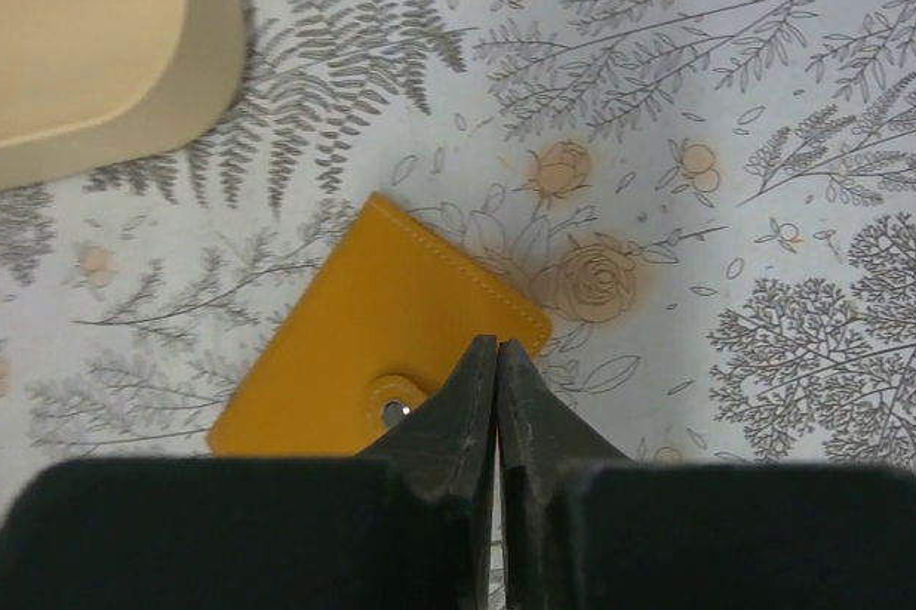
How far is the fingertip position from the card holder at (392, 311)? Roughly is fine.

6 cm.

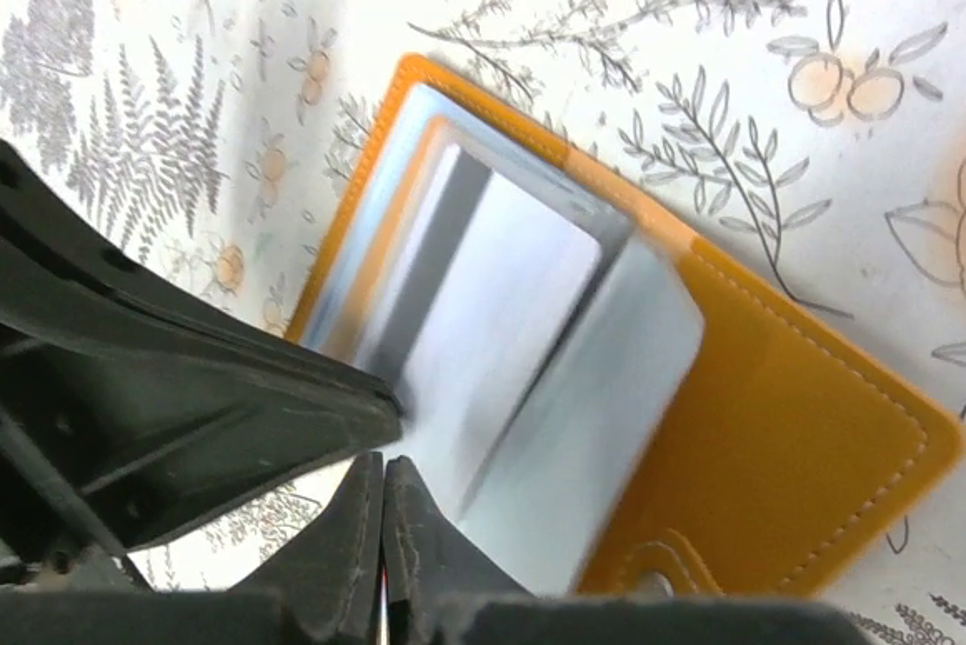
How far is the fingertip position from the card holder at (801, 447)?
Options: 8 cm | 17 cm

8 cm

